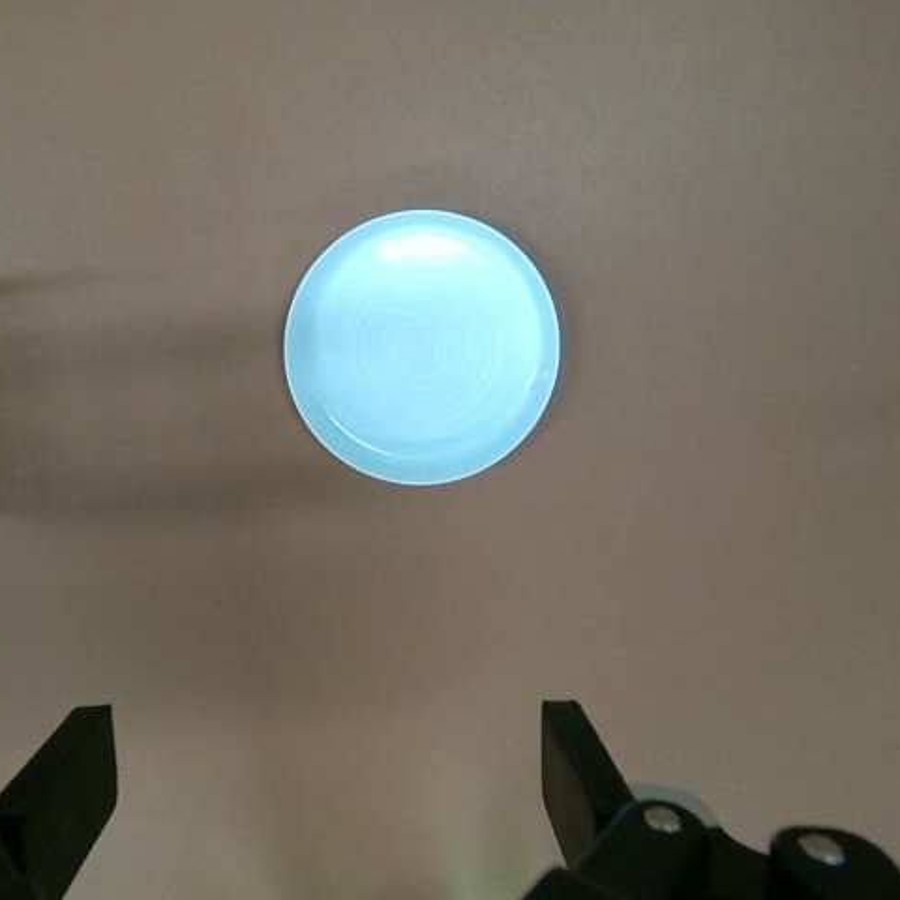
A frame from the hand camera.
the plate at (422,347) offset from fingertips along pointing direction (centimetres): 35.3
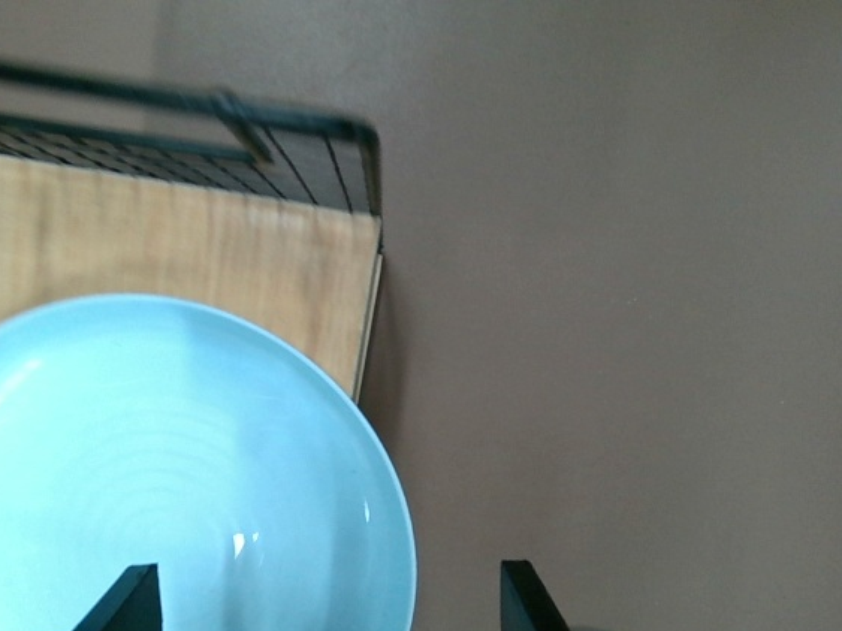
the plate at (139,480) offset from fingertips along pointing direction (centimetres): 4.3
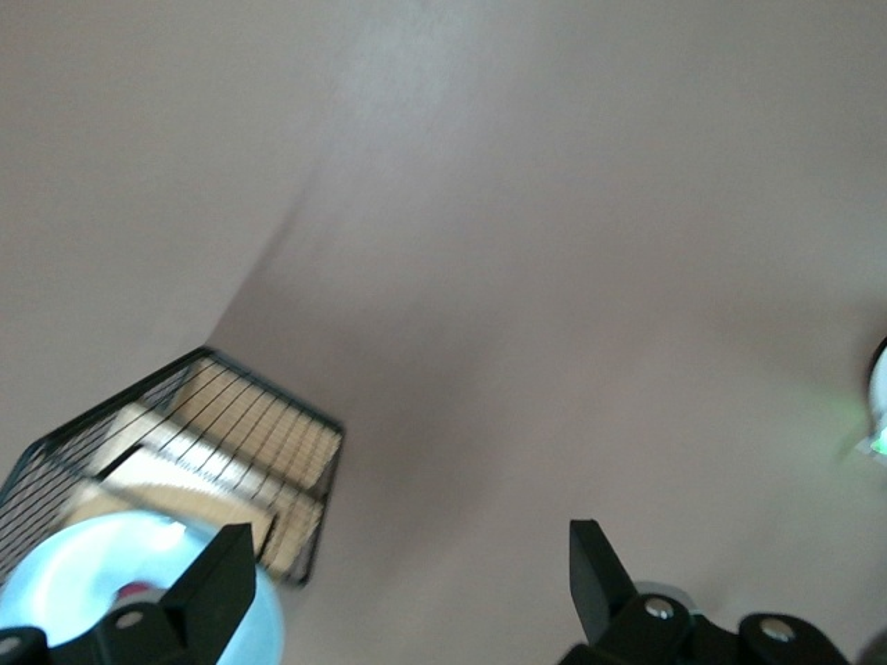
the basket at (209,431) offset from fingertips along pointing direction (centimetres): 21.5
